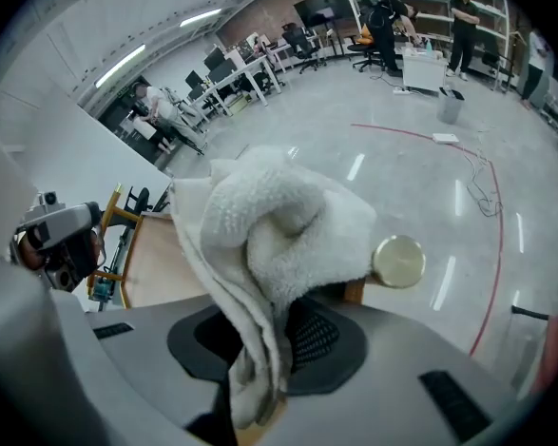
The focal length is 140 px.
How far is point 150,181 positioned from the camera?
1.890 meters

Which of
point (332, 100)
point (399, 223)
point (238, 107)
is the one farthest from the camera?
point (238, 107)

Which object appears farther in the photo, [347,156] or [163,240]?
[347,156]

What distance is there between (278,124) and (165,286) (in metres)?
1.928

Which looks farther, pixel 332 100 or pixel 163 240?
pixel 332 100

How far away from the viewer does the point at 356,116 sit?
41.86 inches

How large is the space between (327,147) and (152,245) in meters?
1.244

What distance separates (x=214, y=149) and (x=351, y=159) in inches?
84.65

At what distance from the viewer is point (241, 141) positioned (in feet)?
5.840

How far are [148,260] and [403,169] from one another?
1273mm

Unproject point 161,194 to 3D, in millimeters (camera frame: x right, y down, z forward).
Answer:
(-2119, -500, 2096)

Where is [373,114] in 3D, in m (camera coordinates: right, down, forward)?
(0.881, -0.987, 0.991)

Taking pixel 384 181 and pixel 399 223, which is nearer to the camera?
pixel 399 223

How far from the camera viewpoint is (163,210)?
1959 mm

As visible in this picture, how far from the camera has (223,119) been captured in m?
2.806

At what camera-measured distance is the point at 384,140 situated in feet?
2.783

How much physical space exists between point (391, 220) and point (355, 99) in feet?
4.869

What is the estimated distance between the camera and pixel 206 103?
127.26 inches

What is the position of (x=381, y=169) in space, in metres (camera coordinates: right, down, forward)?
(0.666, -0.337, 0.784)

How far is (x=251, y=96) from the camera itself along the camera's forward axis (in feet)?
9.006

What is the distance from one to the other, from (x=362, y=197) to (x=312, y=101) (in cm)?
162.9

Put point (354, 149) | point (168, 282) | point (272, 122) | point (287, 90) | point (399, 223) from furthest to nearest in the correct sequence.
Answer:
point (287, 90)
point (272, 122)
point (354, 149)
point (399, 223)
point (168, 282)

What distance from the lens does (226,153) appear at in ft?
5.935
